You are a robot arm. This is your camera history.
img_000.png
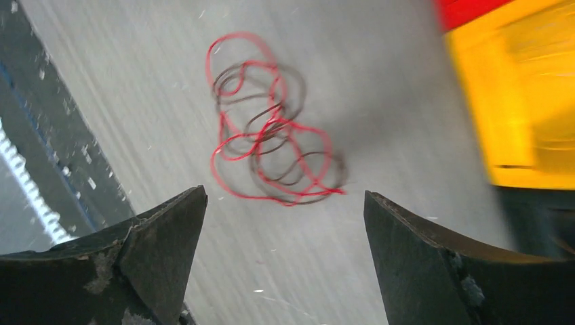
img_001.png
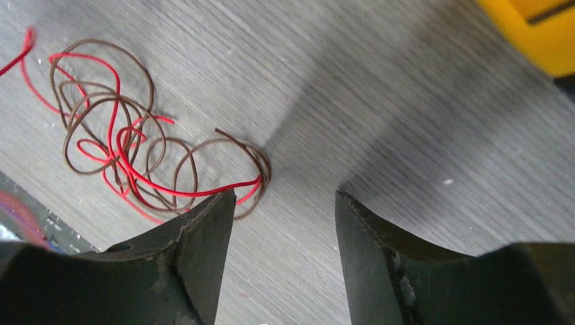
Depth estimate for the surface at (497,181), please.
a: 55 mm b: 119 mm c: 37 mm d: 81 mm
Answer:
b
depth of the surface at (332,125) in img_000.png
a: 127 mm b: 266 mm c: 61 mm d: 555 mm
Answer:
b
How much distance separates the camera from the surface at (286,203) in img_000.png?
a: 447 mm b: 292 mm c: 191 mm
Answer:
b
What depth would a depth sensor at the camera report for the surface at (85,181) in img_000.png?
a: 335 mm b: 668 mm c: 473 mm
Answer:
a
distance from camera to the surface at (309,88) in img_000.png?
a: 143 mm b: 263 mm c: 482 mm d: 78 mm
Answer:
b
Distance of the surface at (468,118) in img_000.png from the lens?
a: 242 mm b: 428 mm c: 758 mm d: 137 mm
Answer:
a
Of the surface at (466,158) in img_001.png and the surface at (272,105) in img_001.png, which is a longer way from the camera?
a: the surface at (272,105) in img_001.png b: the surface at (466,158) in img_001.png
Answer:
a
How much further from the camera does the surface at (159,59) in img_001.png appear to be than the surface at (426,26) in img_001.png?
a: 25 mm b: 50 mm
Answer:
b
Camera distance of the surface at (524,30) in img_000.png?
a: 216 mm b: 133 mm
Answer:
a
